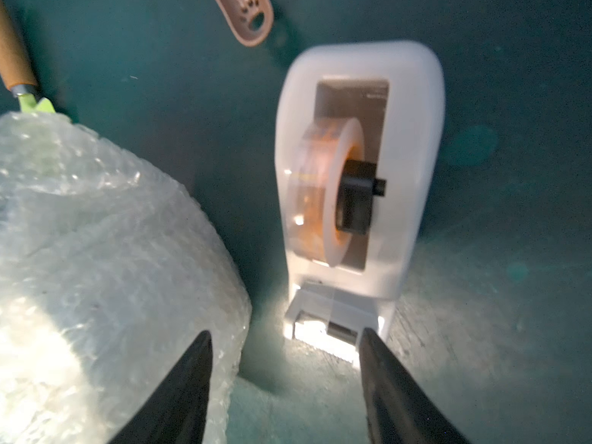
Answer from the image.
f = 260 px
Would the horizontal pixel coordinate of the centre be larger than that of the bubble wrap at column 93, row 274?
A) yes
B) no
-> A
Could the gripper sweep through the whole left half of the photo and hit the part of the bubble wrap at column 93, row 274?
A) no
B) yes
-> B
